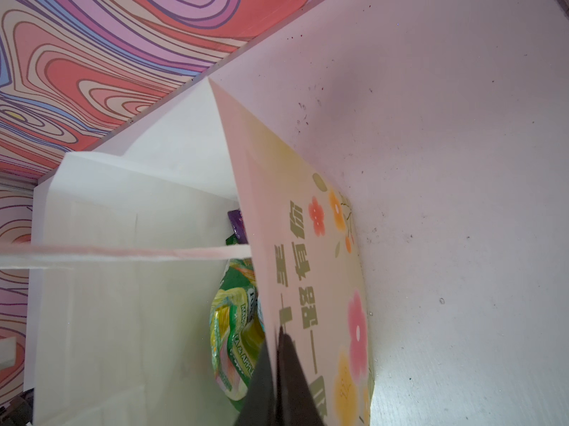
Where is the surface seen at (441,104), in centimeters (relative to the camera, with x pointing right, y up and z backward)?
(19.6, 12.8, -31.0)

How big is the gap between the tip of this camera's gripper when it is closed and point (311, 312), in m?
0.031

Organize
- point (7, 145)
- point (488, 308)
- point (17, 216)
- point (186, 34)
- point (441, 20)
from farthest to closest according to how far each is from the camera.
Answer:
point (17, 216) → point (7, 145) → point (186, 34) → point (441, 20) → point (488, 308)

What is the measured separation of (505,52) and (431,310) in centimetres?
29.6

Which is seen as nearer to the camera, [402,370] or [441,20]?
[402,370]

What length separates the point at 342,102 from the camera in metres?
0.359

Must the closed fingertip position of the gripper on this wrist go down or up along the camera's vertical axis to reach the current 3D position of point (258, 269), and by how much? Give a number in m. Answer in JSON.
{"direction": "up", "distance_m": 0.031}

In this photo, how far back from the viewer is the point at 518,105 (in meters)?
0.282

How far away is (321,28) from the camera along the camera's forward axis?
39.2cm

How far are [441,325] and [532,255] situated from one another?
11.2 centimetres

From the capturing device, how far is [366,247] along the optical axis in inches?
12.39

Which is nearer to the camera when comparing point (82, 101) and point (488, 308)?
point (488, 308)

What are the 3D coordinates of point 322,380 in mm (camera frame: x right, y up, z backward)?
(18, -76, -116)

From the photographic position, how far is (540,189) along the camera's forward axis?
26.3 centimetres

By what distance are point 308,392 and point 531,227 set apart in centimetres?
31.8

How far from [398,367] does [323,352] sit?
0.218m

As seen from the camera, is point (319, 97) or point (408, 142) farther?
point (319, 97)

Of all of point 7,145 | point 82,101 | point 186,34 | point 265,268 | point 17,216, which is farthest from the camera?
point 17,216

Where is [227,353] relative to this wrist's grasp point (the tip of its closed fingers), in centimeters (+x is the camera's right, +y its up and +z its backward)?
(-5.3, -8.3, -14.6)

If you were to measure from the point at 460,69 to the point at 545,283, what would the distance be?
0.798ft

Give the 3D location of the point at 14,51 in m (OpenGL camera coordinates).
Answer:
(-0.466, 0.262, -0.387)

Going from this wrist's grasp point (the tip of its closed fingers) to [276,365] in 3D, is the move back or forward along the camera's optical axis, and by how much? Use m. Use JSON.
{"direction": "back", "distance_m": 0.018}

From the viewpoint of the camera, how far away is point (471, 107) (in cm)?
29.8

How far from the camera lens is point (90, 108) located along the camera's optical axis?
20.52 inches

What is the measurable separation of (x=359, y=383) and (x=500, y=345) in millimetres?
182

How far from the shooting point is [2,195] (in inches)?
25.23

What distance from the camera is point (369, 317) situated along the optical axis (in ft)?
0.987
